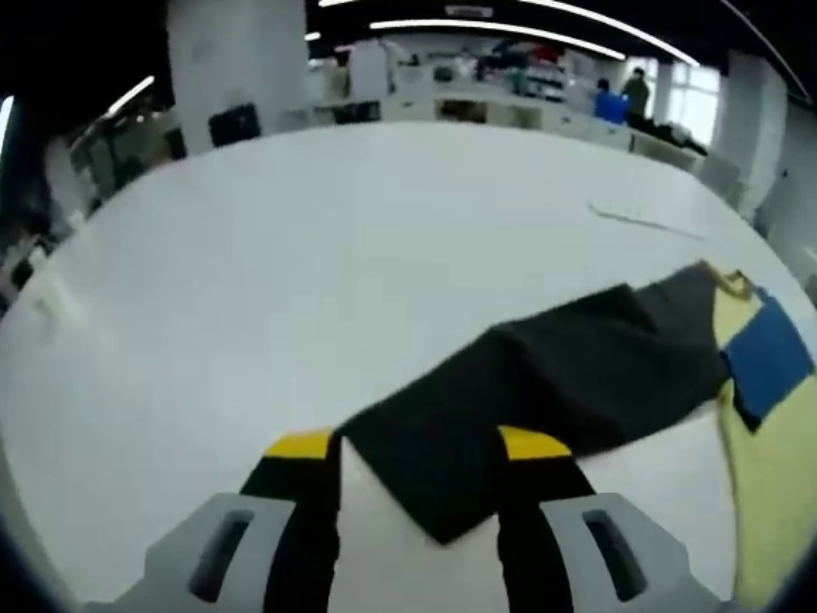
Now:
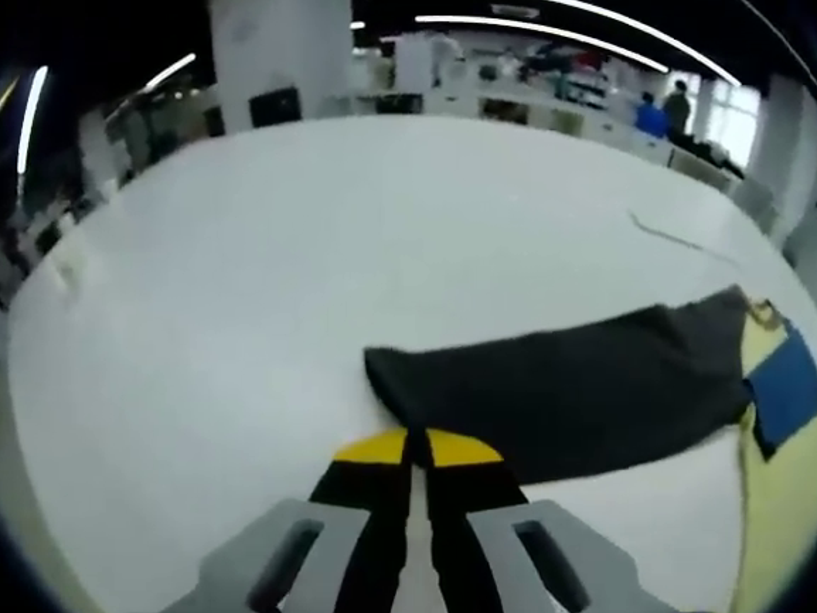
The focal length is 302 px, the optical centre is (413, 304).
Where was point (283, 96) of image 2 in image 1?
[242, 114]
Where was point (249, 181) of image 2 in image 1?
[213, 203]
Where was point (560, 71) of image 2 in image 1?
[516, 67]
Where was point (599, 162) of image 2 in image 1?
[559, 153]
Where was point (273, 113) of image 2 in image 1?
[233, 131]
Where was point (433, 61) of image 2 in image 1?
[388, 67]
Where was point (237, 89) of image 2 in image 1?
[196, 110]
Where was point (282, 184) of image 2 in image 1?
[245, 203]
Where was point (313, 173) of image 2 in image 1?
[275, 189]
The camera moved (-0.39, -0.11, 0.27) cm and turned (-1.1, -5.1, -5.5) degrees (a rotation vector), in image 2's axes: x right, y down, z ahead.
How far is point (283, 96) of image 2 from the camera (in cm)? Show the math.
In image 1: (242, 114)
Lens distortion: too large to triangulate
Depth by eye ~ 172.6 cm
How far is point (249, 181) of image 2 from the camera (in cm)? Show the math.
In image 1: (213, 203)
Lens distortion: too large to triangulate
Depth by eye ~ 46.3 cm
